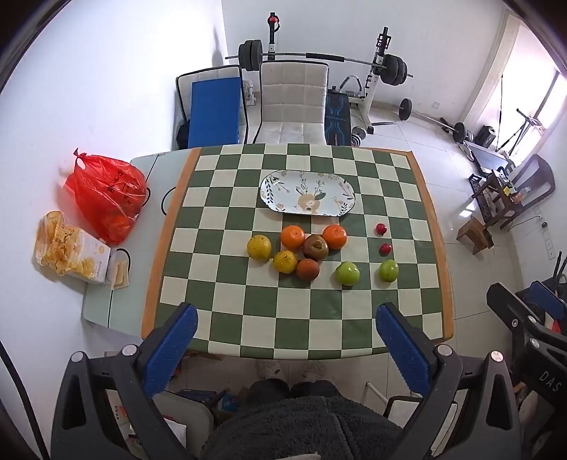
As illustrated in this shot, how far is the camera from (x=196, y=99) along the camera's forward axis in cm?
97.2

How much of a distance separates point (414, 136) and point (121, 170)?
2565 mm

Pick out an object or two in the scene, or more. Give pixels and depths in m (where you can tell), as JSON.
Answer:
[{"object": "red plastic bag", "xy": [106, 197], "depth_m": 0.461}, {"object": "beige chair", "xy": [292, 103], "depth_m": 1.130}, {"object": "green checkered tablecloth", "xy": [247, 318], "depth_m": 0.489}, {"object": "small stool", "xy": [475, 233]}, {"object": "snack packet", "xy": [71, 249]}]

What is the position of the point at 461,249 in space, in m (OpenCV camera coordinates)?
(1.441, 0.071, 1.346)

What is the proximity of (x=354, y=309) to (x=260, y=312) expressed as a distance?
22.8 centimetres

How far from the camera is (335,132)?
1.613 metres

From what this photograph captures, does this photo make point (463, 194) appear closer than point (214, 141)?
No

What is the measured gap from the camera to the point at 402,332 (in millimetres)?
84

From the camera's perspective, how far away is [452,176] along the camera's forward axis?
1.680m

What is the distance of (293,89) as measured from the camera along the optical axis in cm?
105.1

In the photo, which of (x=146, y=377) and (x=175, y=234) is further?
(x=175, y=234)

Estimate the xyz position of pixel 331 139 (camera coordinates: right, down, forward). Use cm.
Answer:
(37.5, -81.4, 159.4)

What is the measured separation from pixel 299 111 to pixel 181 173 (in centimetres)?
87.6

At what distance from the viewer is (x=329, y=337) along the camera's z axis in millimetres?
471

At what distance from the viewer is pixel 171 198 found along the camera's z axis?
0.634m

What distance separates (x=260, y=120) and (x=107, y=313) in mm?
2046

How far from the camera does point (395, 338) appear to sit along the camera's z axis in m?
0.089
